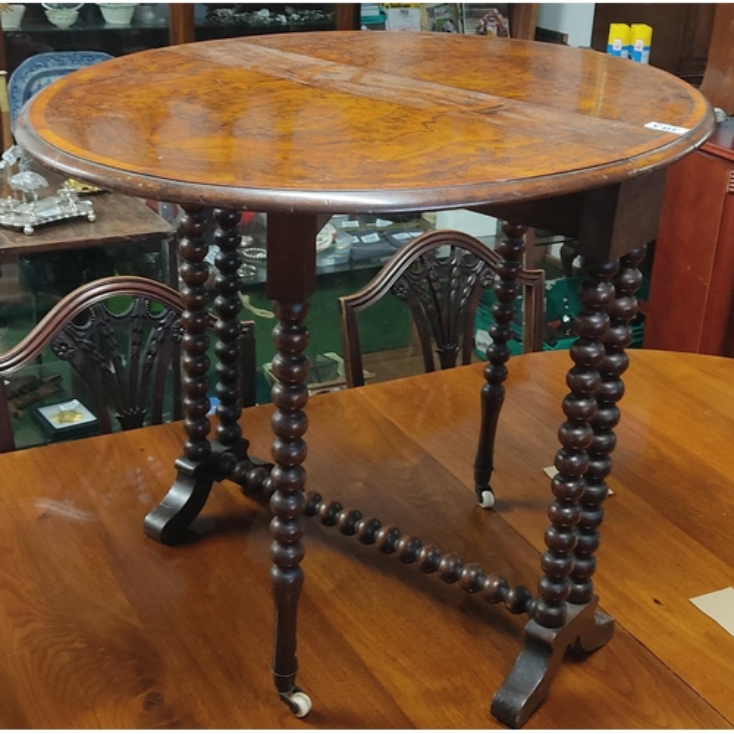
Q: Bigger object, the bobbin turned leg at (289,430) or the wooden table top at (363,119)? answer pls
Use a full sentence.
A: Size-wise, of the bobbin turned leg at (289,430) and the wooden table top at (363,119), the bigger one is the wooden table top.
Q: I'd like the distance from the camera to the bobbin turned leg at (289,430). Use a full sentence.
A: From the viewpoint of this photo, the bobbin turned leg at (289,430) is 5.4 feet away.
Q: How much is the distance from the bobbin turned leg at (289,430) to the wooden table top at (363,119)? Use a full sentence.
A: The distance of the bobbin turned leg at (289,430) from the wooden table top at (363,119) is about 1.2 feet.
